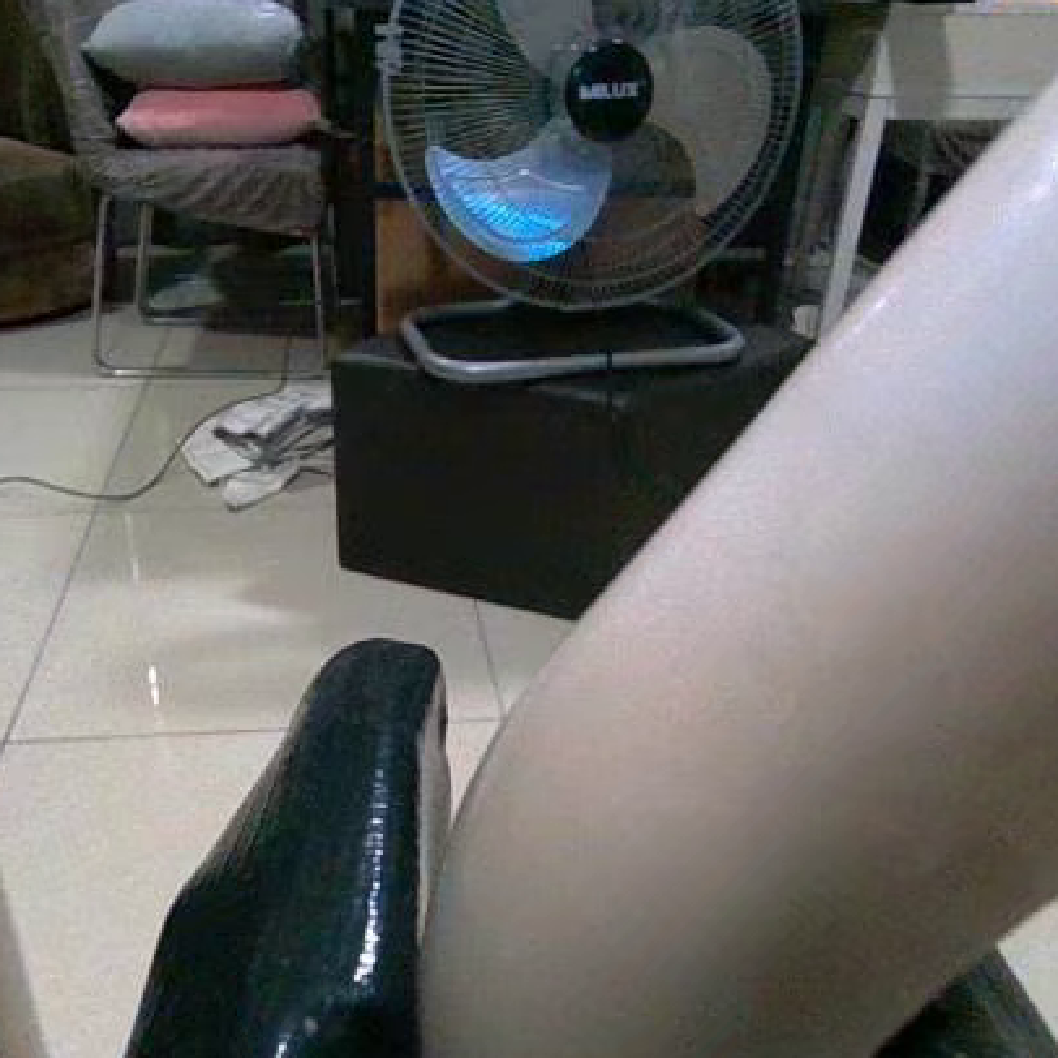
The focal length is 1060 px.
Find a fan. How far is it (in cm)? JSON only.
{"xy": [587, 131], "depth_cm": 100.7}
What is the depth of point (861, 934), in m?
0.07
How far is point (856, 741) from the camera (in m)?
0.06
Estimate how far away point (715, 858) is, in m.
0.06
